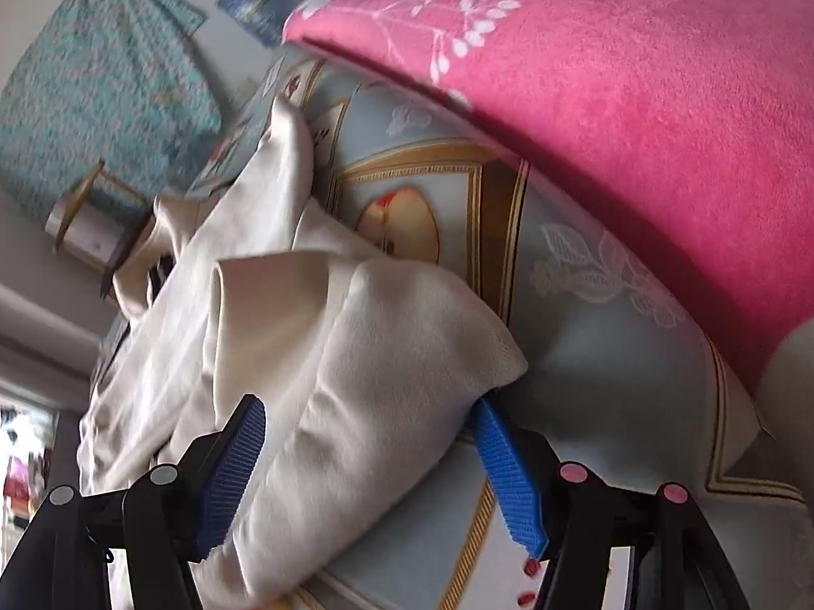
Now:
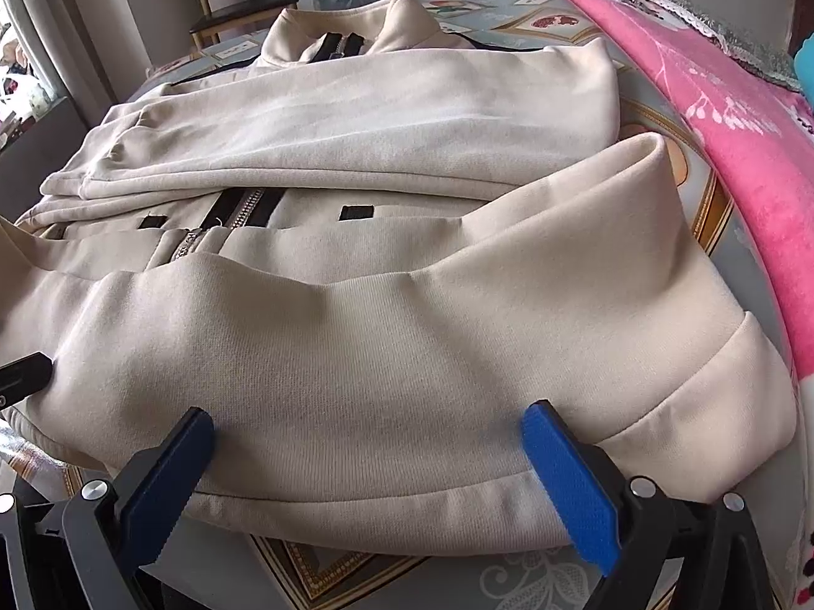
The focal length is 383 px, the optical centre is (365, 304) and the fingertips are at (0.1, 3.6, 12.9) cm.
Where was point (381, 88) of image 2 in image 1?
[184, 303]
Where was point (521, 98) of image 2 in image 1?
[250, 227]
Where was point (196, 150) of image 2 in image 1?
[131, 431]
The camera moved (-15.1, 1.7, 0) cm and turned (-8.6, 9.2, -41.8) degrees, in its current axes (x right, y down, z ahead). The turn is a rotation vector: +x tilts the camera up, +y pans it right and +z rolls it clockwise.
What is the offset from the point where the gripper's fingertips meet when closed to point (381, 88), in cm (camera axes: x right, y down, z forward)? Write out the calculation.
Same point in image 1: (184, 303)
Lens distortion: too large to triangulate
Depth ≈ 24.2 cm
Right of the camera ≈ 1.2 cm
Down from the camera ≈ -15.4 cm
Offset = (right, down, depth) − fingertips = (1.2, -15.4, 24.2) − (0.1, 3.6, 12.9) = (1.1, -19.0, 11.3) cm
Between the fingers? no
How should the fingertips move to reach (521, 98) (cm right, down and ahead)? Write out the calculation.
Same point in image 1: (250, 227)
Lens distortion: too large to triangulate
Depth ≈ 21.0 cm
Right of the camera ≈ 10.3 cm
Down from the camera ≈ -13.6 cm
Offset = (right, down, depth) − fingertips = (10.3, -13.6, 21.0) − (0.1, 3.6, 12.9) = (10.2, -17.2, 8.1) cm
Between the fingers? no
